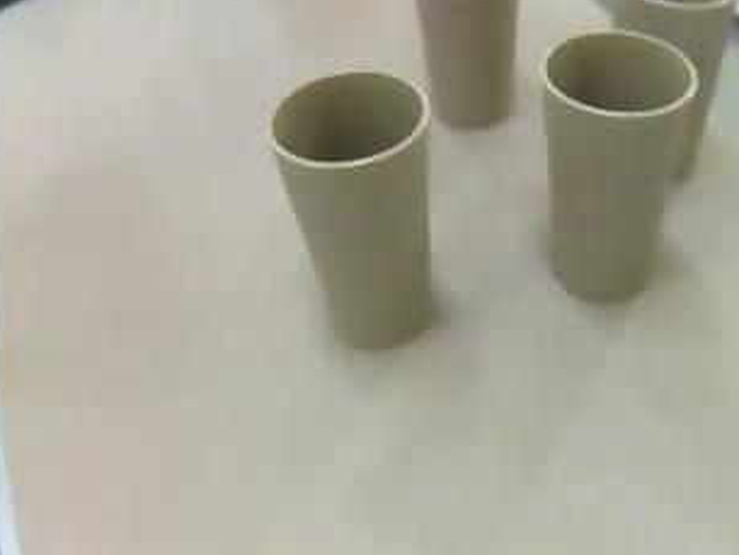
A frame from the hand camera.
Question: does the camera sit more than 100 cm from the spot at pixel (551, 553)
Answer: no

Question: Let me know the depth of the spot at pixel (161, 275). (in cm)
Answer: Roughly 64.0 cm from the viewpoint.

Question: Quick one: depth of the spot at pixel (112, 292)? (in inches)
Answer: It's roughly 25.1 in from the lens.

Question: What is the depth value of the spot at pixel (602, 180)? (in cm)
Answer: About 48.6 cm.

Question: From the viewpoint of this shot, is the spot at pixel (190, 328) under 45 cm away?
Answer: no

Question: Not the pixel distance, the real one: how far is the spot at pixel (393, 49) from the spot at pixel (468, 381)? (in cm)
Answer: I'd say 38.6 cm.

